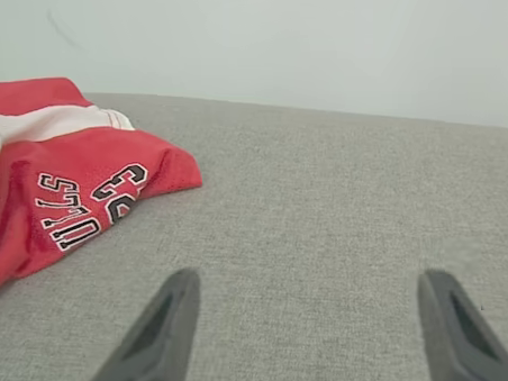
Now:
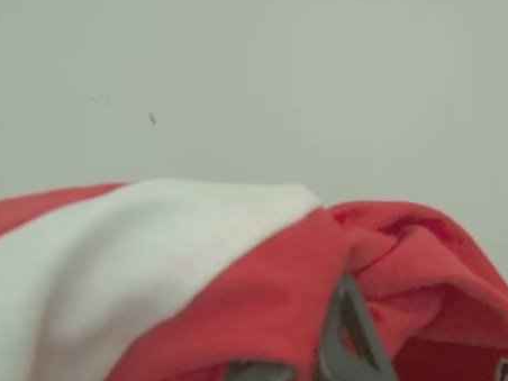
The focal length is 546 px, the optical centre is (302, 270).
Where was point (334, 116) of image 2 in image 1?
out of view
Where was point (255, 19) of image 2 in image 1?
out of view
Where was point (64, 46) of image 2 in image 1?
out of view
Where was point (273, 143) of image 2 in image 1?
out of view
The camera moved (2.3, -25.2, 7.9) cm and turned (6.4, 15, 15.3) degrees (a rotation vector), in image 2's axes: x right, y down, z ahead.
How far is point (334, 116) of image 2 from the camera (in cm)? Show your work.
Match in image 1: out of view, so can't triangulate
Depth by eye ≈ 42.5 cm
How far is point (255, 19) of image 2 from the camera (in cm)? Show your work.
Match in image 1: out of view, so can't triangulate
Depth by eye ≈ 37.6 cm
